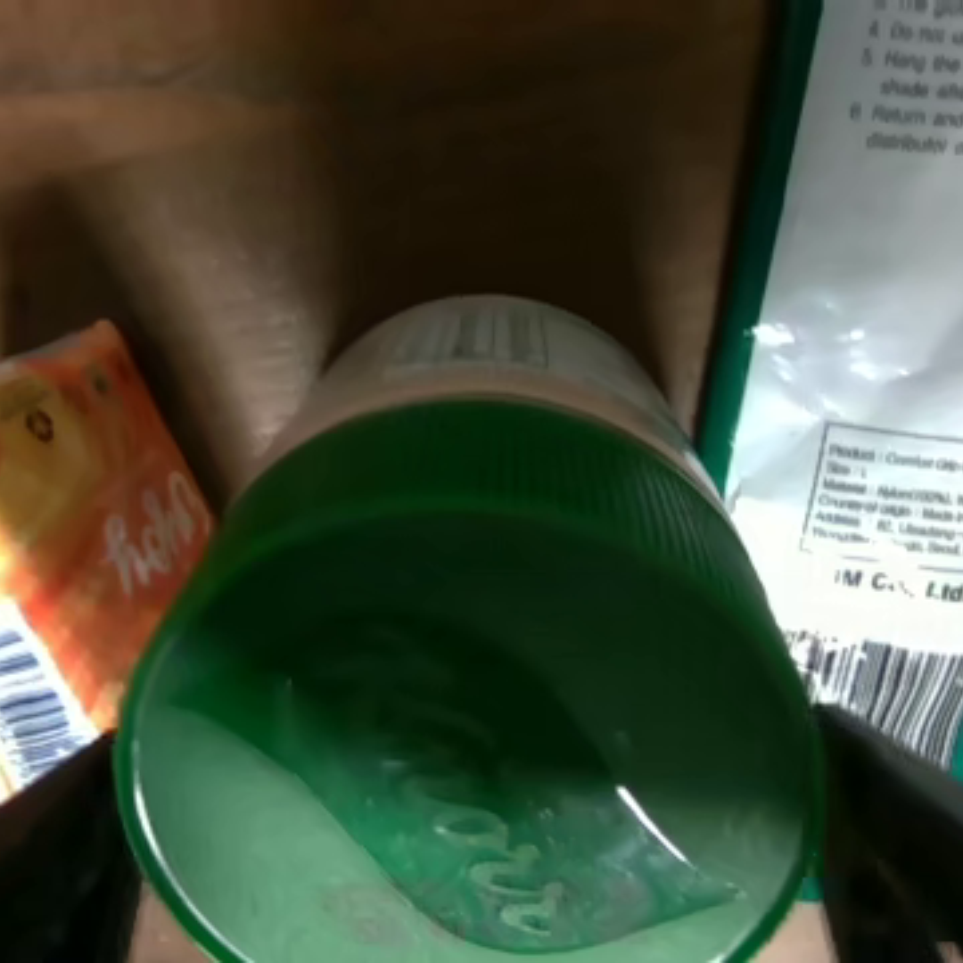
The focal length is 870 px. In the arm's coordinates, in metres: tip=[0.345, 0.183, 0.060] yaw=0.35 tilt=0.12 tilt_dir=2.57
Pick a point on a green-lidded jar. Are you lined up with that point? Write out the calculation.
Green-lidded jar: at (469, 744)
Spot straight below the gripper: (449, 796)
Gap right in the picture: about 0.003 m
Gap up in the picture: about 0.016 m
Picture right, in the arm's axes = (cos(yaw), sin(yaw)) = (cos(0.35), sin(0.35)) = (0.939, 0.343)
Picture up, in the arm's axes = (-sin(yaw), cos(yaw)) = (-0.343, 0.939)
Move = gap right * picture right + gap up * picture up = 0.003 * (0.939, 0.343) + 0.016 * (-0.343, 0.939) = (-0.003, 0.016) m
New position = tip + move = (0.345, 0.183) + (-0.003, 0.016) = (0.342, 0.199) m
Length of the move = sqrt((-0.003)^2 + 0.016^2) = 0.016 m
Lined up (within 0.02 m)? 0.016 < 0.02, so yes
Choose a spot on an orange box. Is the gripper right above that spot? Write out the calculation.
Orange box: at (6, 509)
Spot straight below the gripper: (449, 796)
Gap right in the picture: about -0.060 m
Gap up in the picture: about 0.023 m
Picture right, in the arm's axes = (cos(yaw), sin(yaw)) = (cos(0.35), sin(0.35)) = (0.939, 0.343)
Picture up, in the arm's axes = (-sin(yaw), cos(yaw)) = (-0.343, 0.939)
Move = gap right * picture right + gap up * picture up = -0.060 * (0.939, 0.343) + 0.023 * (-0.343, 0.939) = (-0.064, 0.001) m
New position = tip + move = (0.345, 0.183) + (-0.064, 0.001) = (0.281, 0.184) m
Length of the move = sqrt((-0.064)^2 + 0.001^2) = 0.064 m
Lined up (within 0.02 m)? 0.064 >= 0.02, so no
